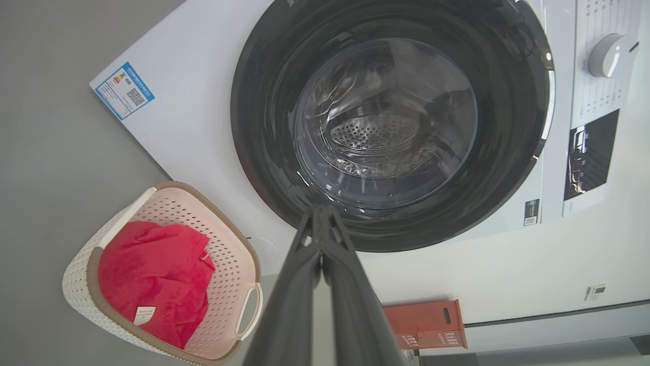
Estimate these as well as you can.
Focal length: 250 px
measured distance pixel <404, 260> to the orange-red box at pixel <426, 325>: 16.0 inches
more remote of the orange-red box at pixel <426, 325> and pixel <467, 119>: The orange-red box at pixel <426, 325>
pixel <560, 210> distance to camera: 17.8 inches
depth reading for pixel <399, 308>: 55.1 inches
